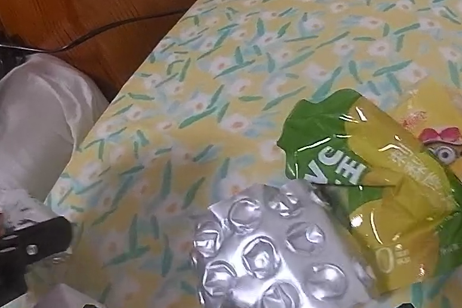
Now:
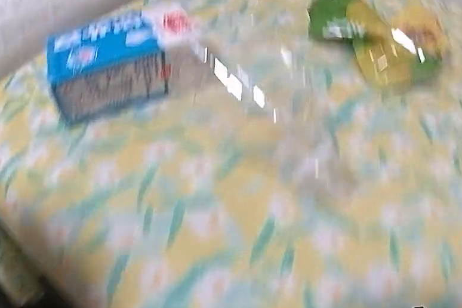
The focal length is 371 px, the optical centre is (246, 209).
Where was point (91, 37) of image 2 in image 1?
out of view
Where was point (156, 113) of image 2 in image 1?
out of view
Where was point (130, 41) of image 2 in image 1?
out of view
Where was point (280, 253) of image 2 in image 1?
out of view
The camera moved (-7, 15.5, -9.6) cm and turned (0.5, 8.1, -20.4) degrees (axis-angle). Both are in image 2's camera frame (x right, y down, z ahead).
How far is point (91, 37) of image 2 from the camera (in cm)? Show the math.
In image 1: out of view, so can't triangulate
Depth by eye ≈ 21.5 cm
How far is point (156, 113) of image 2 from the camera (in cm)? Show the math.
In image 1: out of view, so can't triangulate
Depth by eye ≈ 23.3 cm
